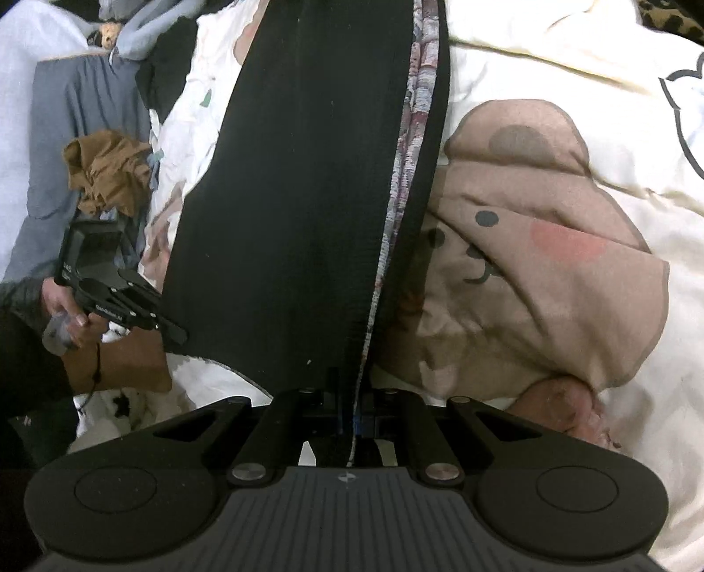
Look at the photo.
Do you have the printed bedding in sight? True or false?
true
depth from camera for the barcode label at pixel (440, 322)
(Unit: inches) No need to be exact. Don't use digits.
not in the image
